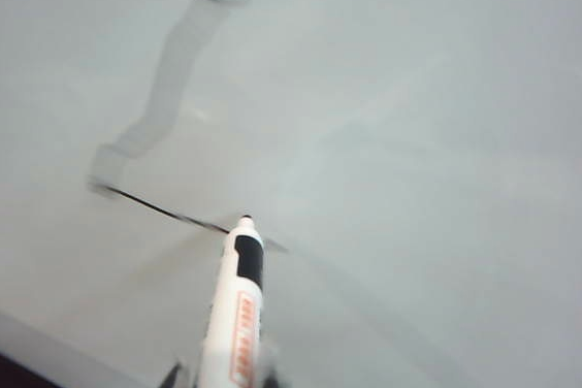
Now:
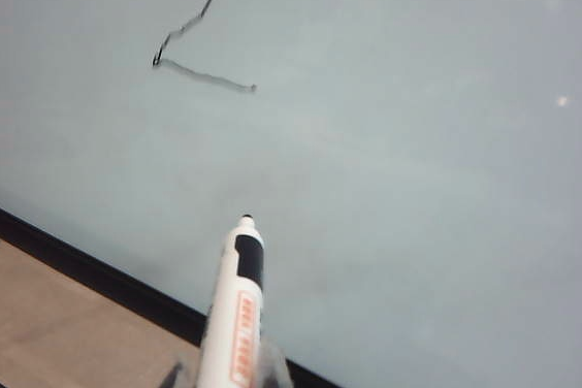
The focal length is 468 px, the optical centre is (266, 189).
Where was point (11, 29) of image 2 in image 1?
out of view
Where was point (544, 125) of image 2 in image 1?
out of view
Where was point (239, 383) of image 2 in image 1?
moved
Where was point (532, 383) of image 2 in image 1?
out of view
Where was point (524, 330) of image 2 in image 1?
out of view
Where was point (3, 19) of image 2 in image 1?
out of view
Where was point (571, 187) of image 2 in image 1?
out of view
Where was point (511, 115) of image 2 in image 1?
out of view
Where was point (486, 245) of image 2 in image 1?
out of view
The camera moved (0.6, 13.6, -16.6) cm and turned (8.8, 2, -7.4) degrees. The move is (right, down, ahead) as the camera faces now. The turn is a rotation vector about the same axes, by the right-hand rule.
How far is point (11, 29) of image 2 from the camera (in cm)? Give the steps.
Same point in image 1: out of view, so can't triangulate
Depth ~ 48.8 cm
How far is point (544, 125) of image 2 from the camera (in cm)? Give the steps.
Same point in image 1: out of view, so can't triangulate
Depth ~ 28.2 cm
